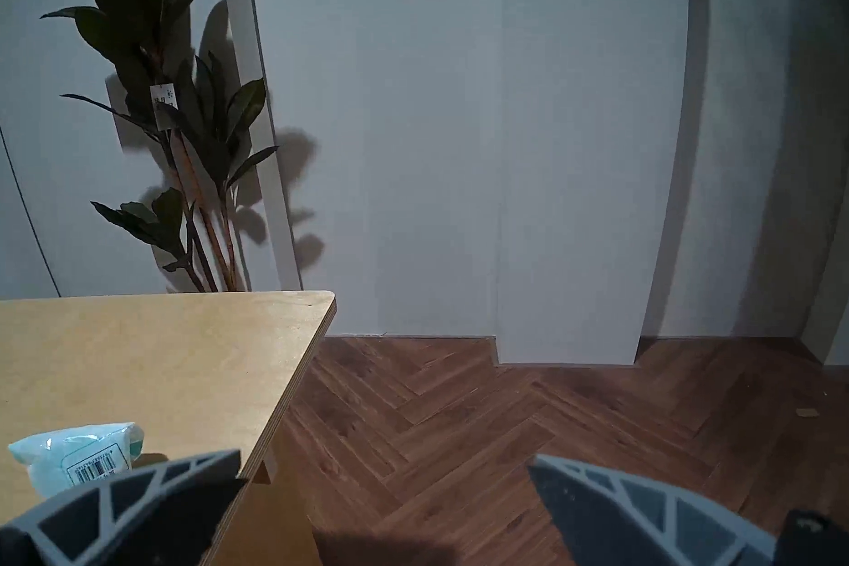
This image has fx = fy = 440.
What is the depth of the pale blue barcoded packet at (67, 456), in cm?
28.4
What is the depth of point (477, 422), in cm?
138.0
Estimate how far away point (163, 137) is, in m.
1.27
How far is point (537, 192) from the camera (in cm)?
131.7
